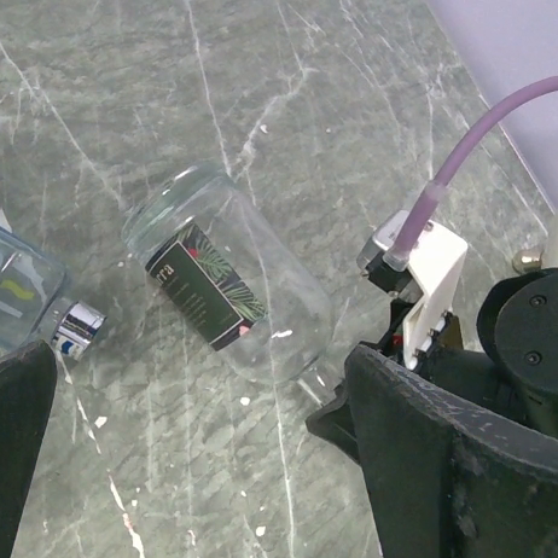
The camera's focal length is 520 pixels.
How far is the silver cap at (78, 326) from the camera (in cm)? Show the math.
True size: about 3.3 cm
Edge pixels: (62, 354), (90, 308)
Size in pixels = sqrt((90 - 62)^2 + (354 - 308)^2) = 54 px
Depth = focal length * true size / size in pixels = 520 * 3.3 / 54 = 31.8 cm
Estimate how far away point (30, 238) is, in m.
0.396
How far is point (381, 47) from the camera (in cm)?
62.3
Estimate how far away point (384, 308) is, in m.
0.491
